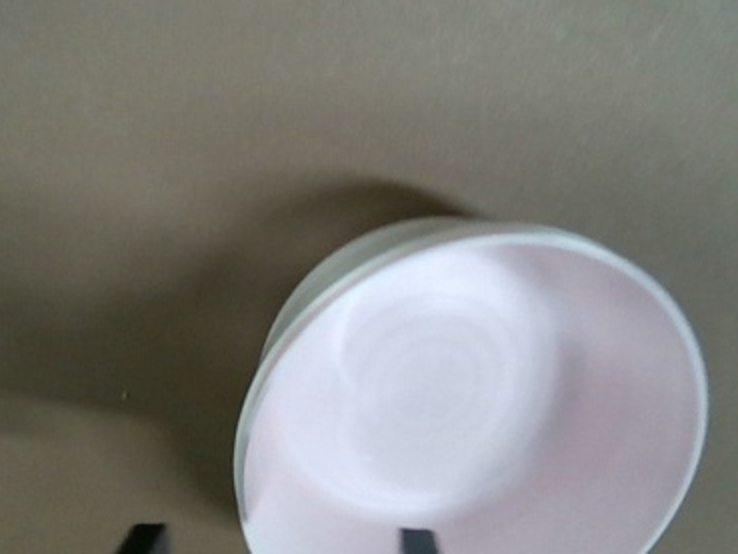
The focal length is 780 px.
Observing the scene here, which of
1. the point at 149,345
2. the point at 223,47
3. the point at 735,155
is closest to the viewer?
the point at 223,47

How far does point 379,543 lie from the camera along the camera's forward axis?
0.709ft

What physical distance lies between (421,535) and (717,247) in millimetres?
140

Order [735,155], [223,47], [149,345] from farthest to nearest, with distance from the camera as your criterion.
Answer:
[735,155], [149,345], [223,47]

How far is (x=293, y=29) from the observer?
0.19 meters

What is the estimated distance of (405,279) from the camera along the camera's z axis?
20.9cm

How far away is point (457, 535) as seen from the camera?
0.23 metres

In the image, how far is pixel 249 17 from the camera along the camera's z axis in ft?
0.61

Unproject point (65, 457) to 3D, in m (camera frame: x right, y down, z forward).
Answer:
(-0.086, 0.051, 0.211)

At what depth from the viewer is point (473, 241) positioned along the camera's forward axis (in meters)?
0.19

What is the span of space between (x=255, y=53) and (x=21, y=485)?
0.14 metres

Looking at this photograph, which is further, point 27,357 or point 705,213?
point 705,213

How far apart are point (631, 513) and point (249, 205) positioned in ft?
0.44

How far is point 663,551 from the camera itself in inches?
10.89

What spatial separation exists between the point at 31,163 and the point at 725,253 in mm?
198

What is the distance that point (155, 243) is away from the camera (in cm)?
19.8

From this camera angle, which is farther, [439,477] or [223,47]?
[439,477]

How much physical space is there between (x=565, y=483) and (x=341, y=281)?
0.317 feet

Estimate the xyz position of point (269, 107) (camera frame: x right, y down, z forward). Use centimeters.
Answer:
(-2.5, -4.2, 19.3)

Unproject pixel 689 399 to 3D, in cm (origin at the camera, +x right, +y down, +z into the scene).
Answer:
(8.6, 3.3, 21.1)

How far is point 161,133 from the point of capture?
0.19 metres

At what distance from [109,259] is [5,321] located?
3.2 centimetres

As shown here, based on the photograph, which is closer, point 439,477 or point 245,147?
point 245,147
